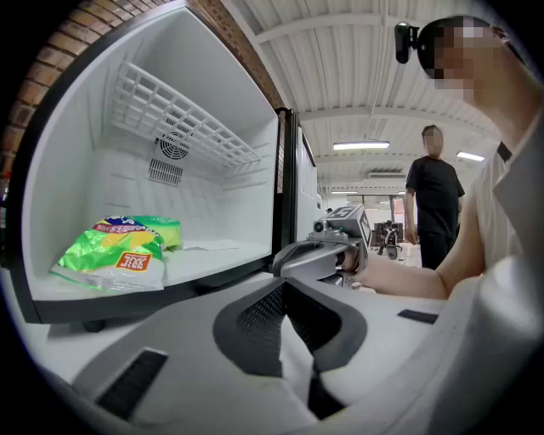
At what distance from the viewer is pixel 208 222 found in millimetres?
358

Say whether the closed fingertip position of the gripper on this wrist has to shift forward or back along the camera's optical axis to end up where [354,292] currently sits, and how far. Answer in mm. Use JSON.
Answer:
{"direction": "back", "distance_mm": 46}

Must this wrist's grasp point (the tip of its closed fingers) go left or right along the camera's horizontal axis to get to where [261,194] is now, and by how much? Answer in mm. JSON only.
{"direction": "left", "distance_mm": 50}

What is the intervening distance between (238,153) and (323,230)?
0.970 feet

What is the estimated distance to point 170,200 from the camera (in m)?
0.27

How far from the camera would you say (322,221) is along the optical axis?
0.20 meters

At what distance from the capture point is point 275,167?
0.33 m

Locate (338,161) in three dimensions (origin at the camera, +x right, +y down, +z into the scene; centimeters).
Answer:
(168.3, -155.9, 319.9)

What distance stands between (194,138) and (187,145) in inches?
1.91

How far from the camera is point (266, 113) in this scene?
315 millimetres

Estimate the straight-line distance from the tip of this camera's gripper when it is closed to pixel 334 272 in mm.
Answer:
74

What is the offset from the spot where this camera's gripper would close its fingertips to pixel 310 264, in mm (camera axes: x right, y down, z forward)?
(29, 0, 26)

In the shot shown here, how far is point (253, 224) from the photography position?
0.33m

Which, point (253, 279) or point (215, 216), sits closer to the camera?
point (253, 279)

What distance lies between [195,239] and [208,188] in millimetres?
156

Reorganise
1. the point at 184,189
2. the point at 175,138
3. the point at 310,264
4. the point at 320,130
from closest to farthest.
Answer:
the point at 310,264 < the point at 175,138 < the point at 184,189 < the point at 320,130

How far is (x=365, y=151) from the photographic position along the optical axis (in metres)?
2.80

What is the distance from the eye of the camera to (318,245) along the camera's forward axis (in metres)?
0.18

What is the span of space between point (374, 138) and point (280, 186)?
3360 mm

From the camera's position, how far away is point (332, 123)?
2075 millimetres

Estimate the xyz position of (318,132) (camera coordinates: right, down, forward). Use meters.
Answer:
(0.858, -1.807, 2.369)

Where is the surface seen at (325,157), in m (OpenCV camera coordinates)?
(1.335, -1.687, 3.322)

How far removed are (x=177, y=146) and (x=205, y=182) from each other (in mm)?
127

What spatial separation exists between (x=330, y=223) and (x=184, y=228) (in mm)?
347

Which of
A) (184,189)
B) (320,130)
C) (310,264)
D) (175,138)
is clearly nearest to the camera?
(310,264)

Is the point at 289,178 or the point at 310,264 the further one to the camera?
the point at 289,178

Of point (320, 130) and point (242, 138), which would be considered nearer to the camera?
point (242, 138)
